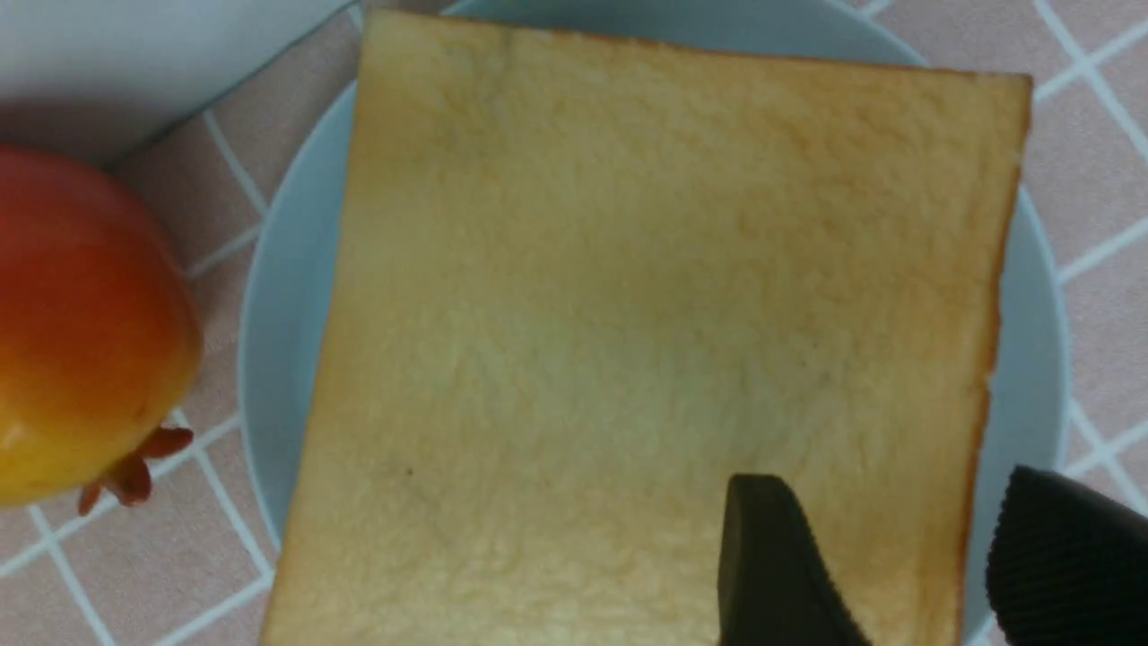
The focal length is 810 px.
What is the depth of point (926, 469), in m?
0.16
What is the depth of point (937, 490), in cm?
15.7
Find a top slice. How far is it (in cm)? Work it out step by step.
Location: (629, 315)
Endpoints: (327, 329), (987, 395)
Apparent size = √((987 − 327)² + (395 − 329)²) = 663 px
Real size ≈ 13.4 cm
Distance from the camera = focal length × real size / apparent size = 810 × 13.4 / 663 = 16.4 cm
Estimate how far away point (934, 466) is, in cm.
15.8
